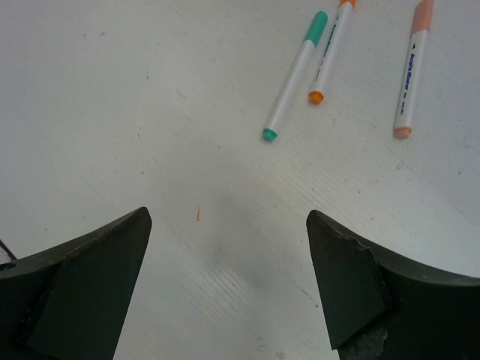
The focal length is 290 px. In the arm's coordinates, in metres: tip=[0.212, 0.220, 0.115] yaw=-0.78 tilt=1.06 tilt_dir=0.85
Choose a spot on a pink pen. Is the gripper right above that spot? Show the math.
Pink pen: pixel (424, 11)
Spot straight below the gripper: (244, 224)
Offset right in the image: about 0.154 m
Offset up in the image: about 0.180 m
Image right, in the arm's axes = (cos(yaw), sin(yaw)) = (cos(-0.78), sin(-0.78)) = (0.711, -0.703)
Image up, in the arm's axes = (-sin(yaw), cos(yaw)) = (0.703, 0.711)
Move = offset right * image right + offset up * image up = 0.154 * (0.711, -0.703) + 0.180 * (0.703, 0.711) = (0.236, 0.020) m
Target = tip + move = (0.212, 0.220) + (0.236, 0.020) = (0.448, 0.240) m
Distance to move = sqrt(0.236^2 + 0.020^2) = 0.237 m
Lined up (within 0.02 m)? 0.237 >= 0.02, so no
